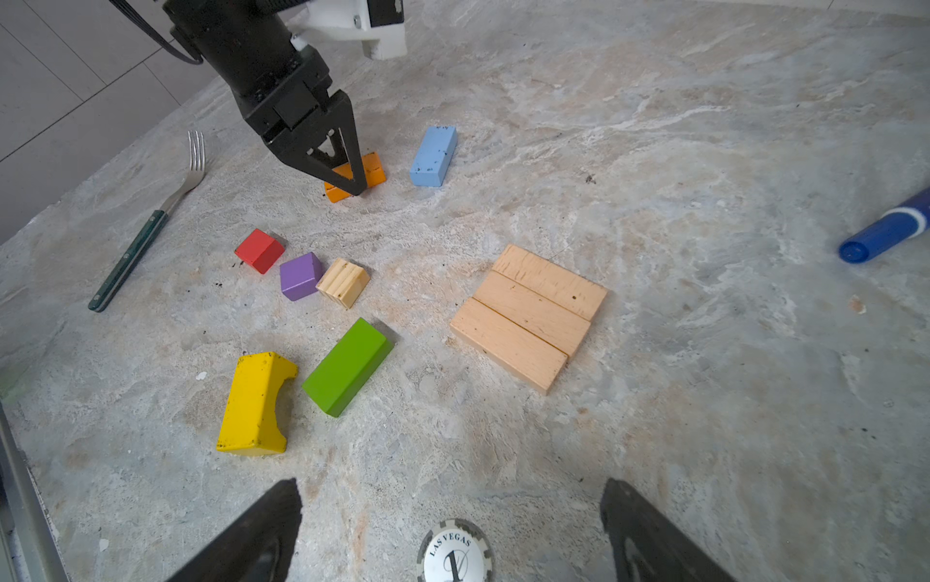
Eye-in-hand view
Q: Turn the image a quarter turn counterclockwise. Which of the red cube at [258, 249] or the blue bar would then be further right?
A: the red cube
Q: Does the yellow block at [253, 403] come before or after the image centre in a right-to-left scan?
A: after
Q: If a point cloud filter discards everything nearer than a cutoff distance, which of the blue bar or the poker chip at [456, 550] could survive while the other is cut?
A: the blue bar
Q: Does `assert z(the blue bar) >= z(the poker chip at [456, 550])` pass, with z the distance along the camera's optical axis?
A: yes
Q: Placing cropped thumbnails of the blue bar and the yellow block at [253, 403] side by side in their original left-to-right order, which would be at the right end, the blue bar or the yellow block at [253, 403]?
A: the blue bar
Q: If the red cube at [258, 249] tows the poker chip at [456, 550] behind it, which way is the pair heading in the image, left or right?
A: left
